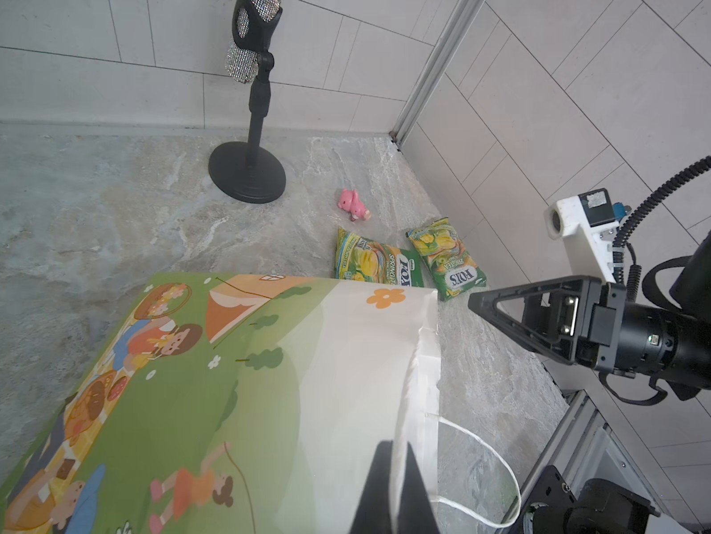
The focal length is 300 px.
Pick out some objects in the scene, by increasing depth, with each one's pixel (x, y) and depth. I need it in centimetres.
1. black microphone stand: [247, 172], 47.9 cm
2. green yellow snack bag: [358, 258], 51.4 cm
3. pink toy: [349, 201], 55.6 cm
4. green yellow snack bag: [453, 271], 59.5 cm

